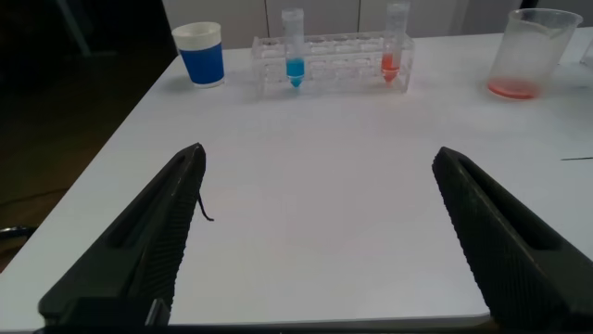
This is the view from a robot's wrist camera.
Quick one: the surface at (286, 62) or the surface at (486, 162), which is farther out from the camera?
the surface at (286, 62)
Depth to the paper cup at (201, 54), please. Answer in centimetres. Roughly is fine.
48 centimeters
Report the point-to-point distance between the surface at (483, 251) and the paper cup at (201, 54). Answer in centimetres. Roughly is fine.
48 centimeters
